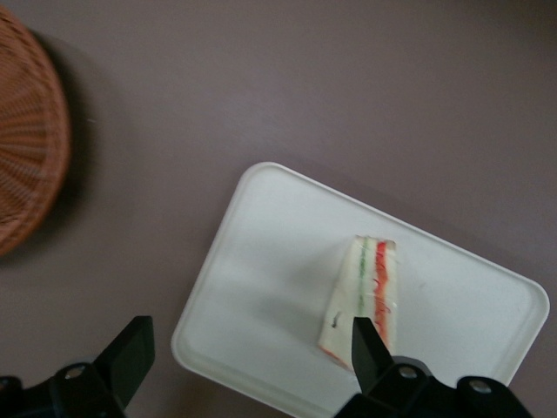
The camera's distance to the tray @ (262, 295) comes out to 39.4 cm.
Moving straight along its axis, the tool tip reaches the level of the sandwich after 20.2 cm.
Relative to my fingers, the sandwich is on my right.
